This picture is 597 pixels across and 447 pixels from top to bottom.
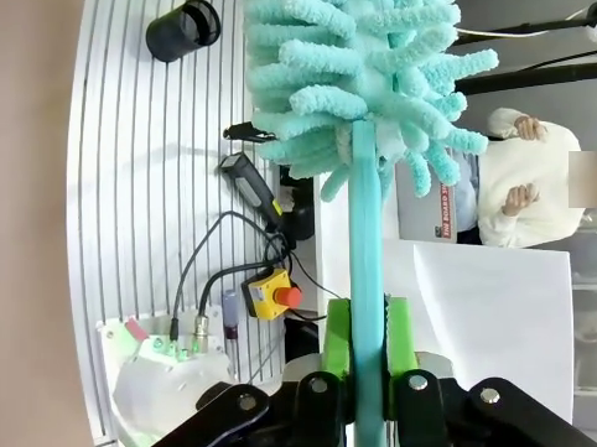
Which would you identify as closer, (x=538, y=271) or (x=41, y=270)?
(x=41, y=270)

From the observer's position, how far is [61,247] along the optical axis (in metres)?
0.44

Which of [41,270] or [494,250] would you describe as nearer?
[41,270]

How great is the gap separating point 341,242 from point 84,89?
565 mm

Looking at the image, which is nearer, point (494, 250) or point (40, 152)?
point (40, 152)

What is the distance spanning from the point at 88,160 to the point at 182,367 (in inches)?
12.97

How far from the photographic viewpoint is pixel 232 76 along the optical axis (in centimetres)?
83.7

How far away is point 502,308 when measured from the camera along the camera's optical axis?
63.8 cm

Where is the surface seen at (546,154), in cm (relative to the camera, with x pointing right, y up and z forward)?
(94.8, 26.1, 152.6)

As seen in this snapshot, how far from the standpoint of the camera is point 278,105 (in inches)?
5.21

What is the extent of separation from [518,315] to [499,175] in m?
1.13

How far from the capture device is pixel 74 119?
59.0 centimetres

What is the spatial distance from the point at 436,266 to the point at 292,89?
61.2 cm

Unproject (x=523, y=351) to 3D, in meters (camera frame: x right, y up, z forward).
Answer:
(0.358, -0.209, 0.642)

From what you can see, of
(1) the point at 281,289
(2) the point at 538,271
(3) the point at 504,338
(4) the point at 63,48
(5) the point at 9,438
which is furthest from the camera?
(1) the point at 281,289

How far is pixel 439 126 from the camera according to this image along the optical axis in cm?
12.0

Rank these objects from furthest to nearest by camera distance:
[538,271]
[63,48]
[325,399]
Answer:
[538,271] → [63,48] → [325,399]

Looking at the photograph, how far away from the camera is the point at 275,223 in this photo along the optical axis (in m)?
0.90

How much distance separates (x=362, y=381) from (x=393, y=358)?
0.47 inches

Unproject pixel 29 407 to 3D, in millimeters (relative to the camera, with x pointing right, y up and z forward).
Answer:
(-294, -201, 398)

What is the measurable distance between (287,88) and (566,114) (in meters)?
2.63

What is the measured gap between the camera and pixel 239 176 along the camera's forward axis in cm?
81.5

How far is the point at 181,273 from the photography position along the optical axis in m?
0.74
